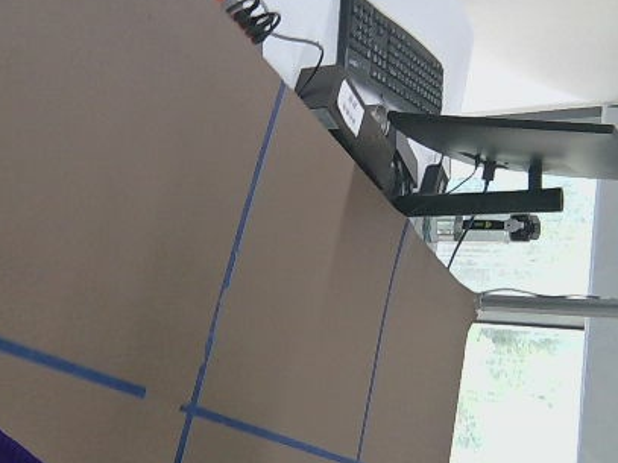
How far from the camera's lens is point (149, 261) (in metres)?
0.681

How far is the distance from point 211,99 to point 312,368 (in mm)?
385

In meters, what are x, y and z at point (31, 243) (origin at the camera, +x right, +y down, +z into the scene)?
(-0.221, 0.010, 0.569)

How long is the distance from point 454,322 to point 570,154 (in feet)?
1.562

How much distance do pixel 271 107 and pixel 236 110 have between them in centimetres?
6.9

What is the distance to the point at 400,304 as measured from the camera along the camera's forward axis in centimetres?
117.5

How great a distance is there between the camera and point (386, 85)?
131.2 centimetres

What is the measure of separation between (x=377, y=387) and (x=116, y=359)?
556mm

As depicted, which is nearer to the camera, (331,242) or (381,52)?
(331,242)

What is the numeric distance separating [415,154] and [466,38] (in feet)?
1.549

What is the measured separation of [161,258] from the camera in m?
0.695

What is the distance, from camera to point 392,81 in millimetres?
1332

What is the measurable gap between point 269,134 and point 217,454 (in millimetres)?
373

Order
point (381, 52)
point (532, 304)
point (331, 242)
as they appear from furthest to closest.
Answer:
1. point (532, 304)
2. point (381, 52)
3. point (331, 242)

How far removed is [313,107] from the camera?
1.047 metres

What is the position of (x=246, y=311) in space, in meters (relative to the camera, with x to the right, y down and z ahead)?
(-0.071, 0.093, 0.812)

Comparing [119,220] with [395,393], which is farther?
[395,393]

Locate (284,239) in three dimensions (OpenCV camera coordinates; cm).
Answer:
(-3.0, 1.0, 87.9)

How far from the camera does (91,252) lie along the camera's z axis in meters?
0.621

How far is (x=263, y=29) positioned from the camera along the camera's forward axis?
919mm

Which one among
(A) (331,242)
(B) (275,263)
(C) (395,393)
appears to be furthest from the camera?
(C) (395,393)

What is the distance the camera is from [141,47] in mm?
669

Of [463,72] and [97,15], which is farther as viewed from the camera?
[463,72]
